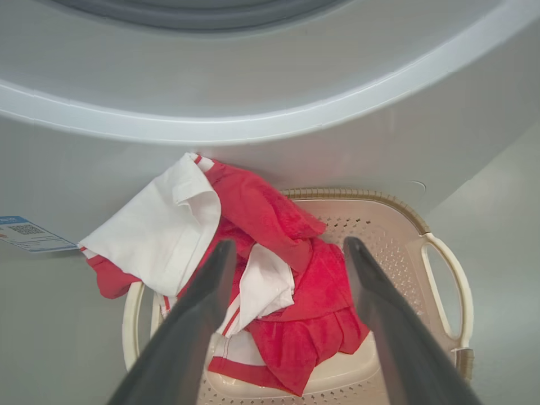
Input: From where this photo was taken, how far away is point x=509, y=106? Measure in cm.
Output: approx. 20.2 centimeters
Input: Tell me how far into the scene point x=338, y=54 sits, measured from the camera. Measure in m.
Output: approx. 0.187 meters
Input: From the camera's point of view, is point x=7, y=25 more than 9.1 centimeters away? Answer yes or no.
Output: yes
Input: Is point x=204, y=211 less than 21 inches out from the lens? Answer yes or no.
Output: yes
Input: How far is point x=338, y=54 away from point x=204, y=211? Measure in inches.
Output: approx. 5.8 inches
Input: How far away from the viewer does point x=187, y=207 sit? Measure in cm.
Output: approx. 21.5 centimeters
